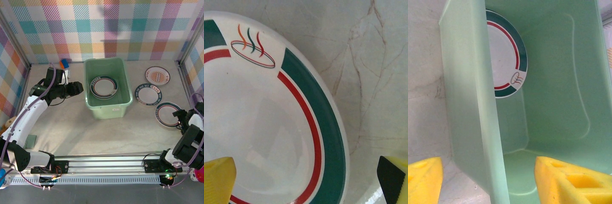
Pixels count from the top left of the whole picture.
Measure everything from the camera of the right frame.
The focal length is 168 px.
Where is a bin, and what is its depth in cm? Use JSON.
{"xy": [555, 85], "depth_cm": 35.5}
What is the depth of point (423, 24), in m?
0.316
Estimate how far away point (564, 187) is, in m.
0.061
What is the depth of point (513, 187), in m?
0.227
